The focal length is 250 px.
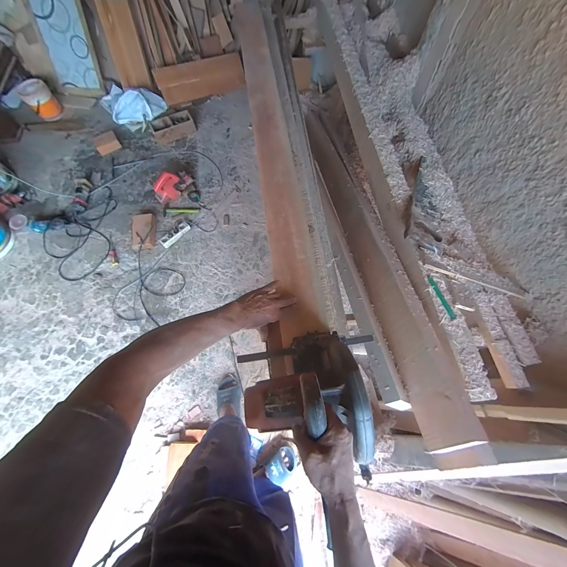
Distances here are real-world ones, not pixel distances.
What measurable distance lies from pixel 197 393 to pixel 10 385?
3.232 ft

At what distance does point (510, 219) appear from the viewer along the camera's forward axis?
79.0 cm

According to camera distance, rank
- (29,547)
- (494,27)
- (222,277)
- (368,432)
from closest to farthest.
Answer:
1. (29,547)
2. (368,432)
3. (494,27)
4. (222,277)

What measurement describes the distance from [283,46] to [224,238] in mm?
1067

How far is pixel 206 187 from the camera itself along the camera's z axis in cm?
174.9

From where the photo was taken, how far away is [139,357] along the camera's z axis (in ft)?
1.07

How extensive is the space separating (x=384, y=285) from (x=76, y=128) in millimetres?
2597

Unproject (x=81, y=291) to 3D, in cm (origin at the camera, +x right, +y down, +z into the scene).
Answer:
(-119.8, 4.5, 150.9)

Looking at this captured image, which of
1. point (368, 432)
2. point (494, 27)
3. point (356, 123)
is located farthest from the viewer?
point (356, 123)

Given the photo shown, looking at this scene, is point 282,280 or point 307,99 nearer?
point 282,280

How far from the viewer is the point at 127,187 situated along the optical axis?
1757 mm

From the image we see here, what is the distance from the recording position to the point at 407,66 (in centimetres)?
104.0

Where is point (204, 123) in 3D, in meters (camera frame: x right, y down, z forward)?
(-0.608, -1.231, 1.964)

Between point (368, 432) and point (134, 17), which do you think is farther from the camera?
point (134, 17)

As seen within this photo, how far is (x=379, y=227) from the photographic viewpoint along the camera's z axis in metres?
0.92

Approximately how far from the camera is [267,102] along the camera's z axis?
37.74 inches

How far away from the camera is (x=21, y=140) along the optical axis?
6.392 feet

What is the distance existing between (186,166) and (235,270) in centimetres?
91.5

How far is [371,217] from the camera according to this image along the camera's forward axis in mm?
949

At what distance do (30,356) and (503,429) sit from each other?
2.12 metres

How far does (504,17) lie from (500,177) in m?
0.42

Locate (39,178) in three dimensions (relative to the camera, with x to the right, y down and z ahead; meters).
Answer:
(-1.752, -0.754, 1.830)

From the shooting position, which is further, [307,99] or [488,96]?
[307,99]
